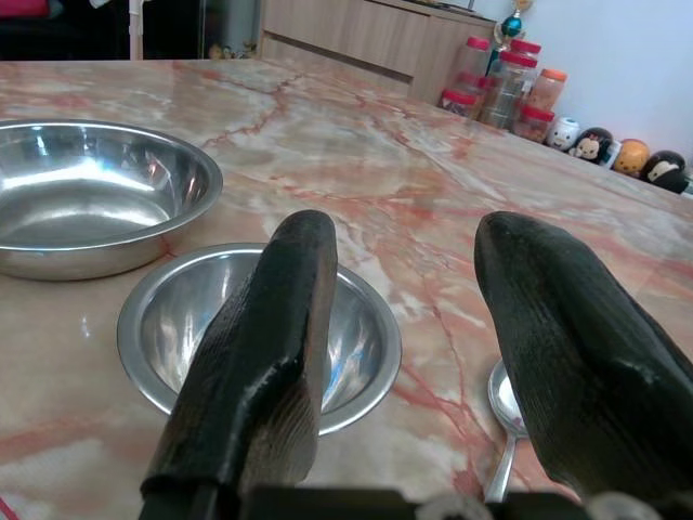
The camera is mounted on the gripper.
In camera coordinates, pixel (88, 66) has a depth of 59.2 cm.
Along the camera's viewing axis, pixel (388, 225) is 37.4 cm out.
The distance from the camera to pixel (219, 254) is 22.2 cm.
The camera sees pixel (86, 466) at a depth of 16.3 cm.
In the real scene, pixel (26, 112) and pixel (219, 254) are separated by 34.4 cm, point to point.
